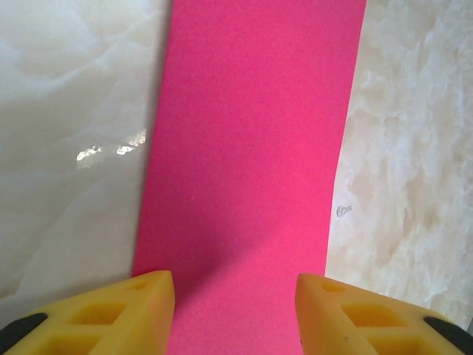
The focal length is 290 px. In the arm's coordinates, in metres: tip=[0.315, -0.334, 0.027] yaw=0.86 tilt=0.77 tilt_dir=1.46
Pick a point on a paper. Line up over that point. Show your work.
Paper: pixel (251, 148)
Going straight down, the gripper lands at: (213, 275)
Offset right in the picture: about 0.017 m
Offset up in the picture: about 0.045 m
Picture right, in the arm's axes = (cos(yaw), sin(yaw)) = (cos(0.86), sin(0.86)) = (0.652, 0.758)
Picture up, in the arm's axes = (-sin(yaw), cos(yaw)) = (-0.758, 0.652)
Move = offset right * picture right + offset up * picture up = 0.017 * (0.652, 0.758) + 0.045 * (-0.758, 0.652) = (-0.023, 0.042) m
Target = tip + move = (0.315, -0.334) + (-0.023, 0.042) = (0.292, -0.292) m
Length of the move = sqrt((-0.023)^2 + 0.042^2) = 0.048 m
Lined up already (within 0.02 m)? 0.048 >= 0.02, so no
